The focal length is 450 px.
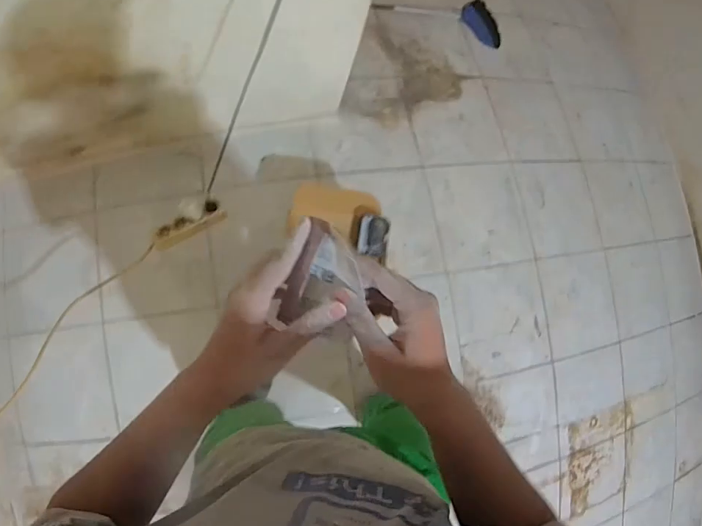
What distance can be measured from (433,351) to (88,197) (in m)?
1.36

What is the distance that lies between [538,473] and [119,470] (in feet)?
5.22

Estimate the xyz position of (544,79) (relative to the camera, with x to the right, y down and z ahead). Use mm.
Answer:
(889, -823, 1782)

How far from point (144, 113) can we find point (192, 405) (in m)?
1.14

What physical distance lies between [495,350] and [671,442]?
3.751 ft

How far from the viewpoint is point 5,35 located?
754 mm

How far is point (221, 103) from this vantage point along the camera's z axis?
126.2cm

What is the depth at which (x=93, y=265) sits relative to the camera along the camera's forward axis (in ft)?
4.27

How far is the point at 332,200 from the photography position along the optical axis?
3.923 feet

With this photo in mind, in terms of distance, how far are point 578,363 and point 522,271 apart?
0.43 meters

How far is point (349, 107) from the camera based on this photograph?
161.6cm

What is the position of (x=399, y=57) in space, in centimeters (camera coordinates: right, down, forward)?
(21.6, -81.4, 166.6)

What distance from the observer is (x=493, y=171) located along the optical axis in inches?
63.71

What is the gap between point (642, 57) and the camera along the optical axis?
1.94m

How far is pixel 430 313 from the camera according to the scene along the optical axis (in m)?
0.37

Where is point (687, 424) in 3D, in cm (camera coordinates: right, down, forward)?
(167.2, 71.4, 163.1)

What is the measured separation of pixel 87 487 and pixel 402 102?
1.59m

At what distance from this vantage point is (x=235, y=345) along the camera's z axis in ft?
1.19
